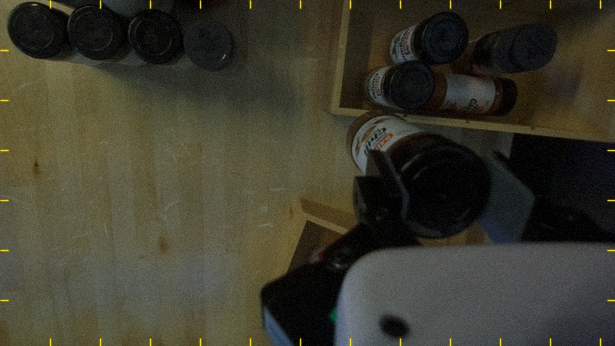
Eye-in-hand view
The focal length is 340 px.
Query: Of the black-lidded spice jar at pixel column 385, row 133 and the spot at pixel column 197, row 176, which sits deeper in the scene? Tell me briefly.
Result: The spot at pixel column 197, row 176, I'd say.
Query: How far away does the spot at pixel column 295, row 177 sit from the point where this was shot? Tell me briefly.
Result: Around 437 millimetres.
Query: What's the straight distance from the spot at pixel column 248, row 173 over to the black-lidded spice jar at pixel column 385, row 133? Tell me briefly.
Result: ~274 millimetres
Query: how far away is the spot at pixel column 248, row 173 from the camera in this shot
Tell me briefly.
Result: About 430 millimetres.
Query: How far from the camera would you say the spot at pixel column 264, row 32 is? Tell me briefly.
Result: Around 394 millimetres.
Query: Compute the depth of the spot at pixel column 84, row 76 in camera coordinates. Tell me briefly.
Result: Approximately 386 millimetres.
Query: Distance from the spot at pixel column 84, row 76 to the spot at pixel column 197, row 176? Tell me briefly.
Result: My estimate is 170 millimetres.
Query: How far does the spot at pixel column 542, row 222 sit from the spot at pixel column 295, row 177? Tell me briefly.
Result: About 332 millimetres, straight-line.
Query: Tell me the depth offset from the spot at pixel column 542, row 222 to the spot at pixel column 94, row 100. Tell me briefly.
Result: 275 millimetres behind.
